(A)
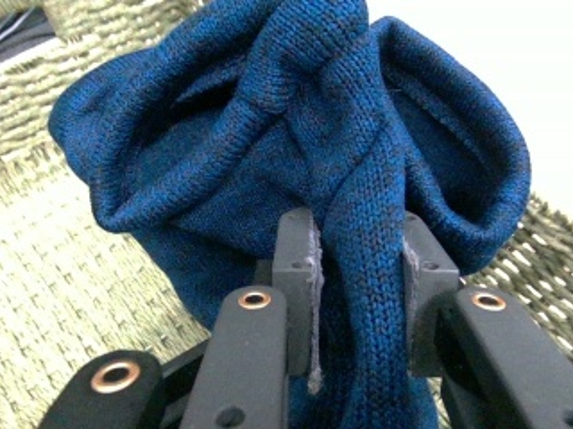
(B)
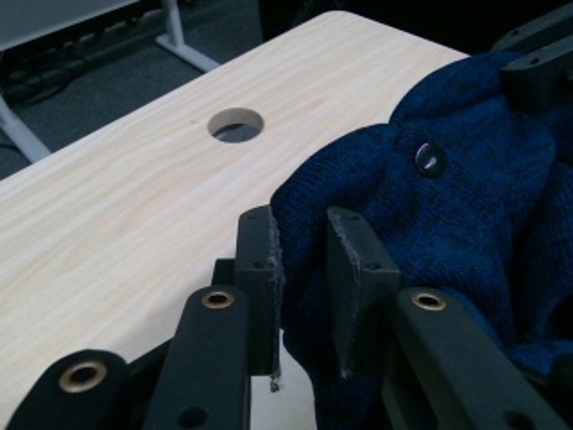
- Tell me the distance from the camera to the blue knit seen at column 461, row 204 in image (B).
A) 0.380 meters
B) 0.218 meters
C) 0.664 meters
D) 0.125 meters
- D
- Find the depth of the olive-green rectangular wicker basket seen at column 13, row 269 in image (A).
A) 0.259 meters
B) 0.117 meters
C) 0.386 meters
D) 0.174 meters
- A
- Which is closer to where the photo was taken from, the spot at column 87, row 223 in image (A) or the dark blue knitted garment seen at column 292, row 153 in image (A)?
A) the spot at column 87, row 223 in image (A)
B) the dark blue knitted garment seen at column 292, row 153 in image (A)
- B
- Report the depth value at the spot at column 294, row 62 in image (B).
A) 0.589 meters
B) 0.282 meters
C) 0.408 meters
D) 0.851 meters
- C
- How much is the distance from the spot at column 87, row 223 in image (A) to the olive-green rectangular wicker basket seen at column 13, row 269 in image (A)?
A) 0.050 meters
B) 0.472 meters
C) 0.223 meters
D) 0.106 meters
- A
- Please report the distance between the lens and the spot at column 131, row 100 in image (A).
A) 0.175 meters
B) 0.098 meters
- B
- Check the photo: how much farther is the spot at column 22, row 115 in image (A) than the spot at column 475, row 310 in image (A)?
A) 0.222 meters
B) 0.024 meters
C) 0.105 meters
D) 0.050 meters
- A
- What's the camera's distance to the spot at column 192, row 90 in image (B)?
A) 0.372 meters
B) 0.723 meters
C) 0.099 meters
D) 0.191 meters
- A
